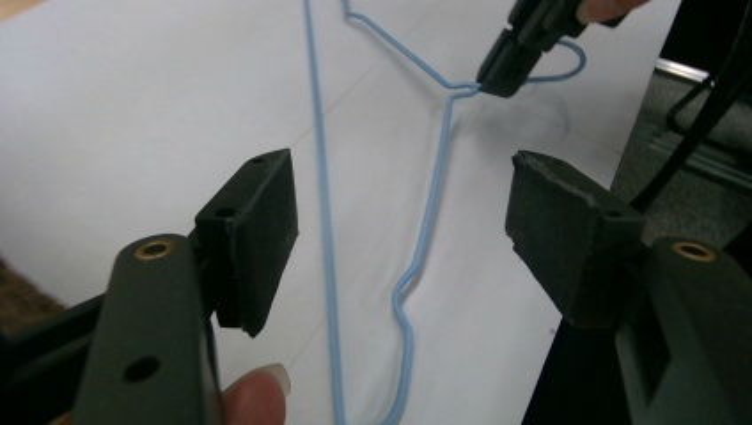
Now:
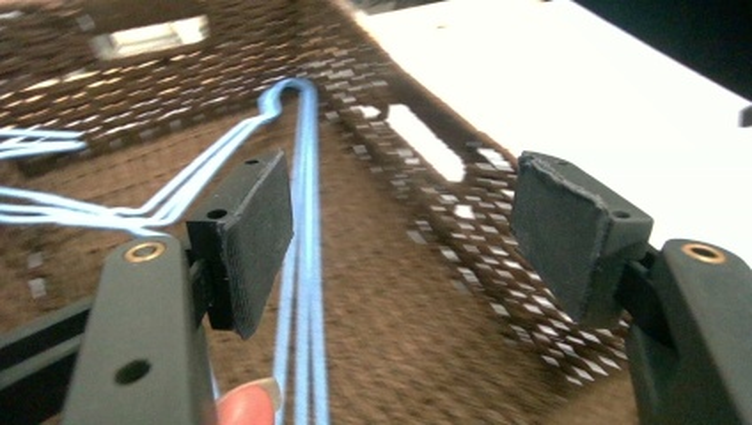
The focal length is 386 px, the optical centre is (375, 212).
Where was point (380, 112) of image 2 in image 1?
out of view
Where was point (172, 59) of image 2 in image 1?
out of view
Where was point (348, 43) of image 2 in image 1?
out of view
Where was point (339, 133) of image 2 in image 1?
out of view
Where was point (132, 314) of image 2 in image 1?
on the gripper
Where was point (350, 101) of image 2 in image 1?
out of view
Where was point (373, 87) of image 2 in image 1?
out of view
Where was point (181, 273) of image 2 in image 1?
on the gripper
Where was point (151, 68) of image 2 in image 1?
out of view
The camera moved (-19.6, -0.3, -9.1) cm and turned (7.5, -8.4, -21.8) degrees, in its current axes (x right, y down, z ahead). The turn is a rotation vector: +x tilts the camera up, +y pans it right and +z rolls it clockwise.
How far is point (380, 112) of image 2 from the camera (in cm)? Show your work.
In image 1: out of view, so can't triangulate
Depth ≈ 30.2 cm
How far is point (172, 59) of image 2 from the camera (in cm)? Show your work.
In image 1: out of view, so can't triangulate
Depth ≈ 31.6 cm
